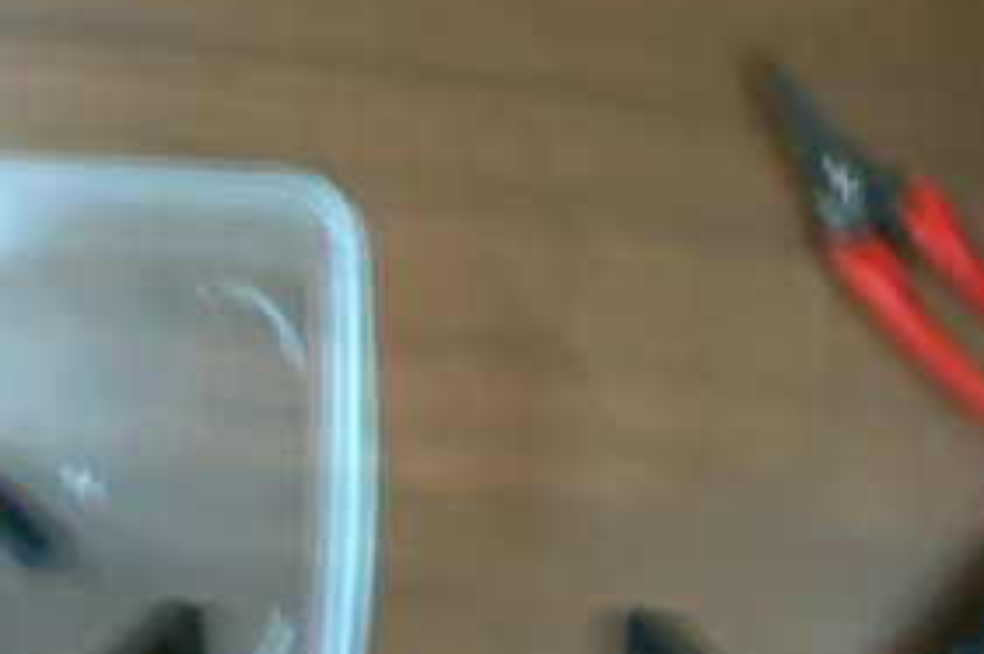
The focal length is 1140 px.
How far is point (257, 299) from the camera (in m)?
0.423
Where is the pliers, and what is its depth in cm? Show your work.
Pixel: (884, 211)
Endpoints: (854, 295), (947, 209)
Apparent size = √((947 - 854)² + (295 - 209)²) = 127 px
Physical size ≈ 5.0 cm
Depth = focal length · physical size / apparent size = 1140 · 5.0 / 127 = 44.9 cm
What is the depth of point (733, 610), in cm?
41.2
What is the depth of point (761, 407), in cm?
42.7
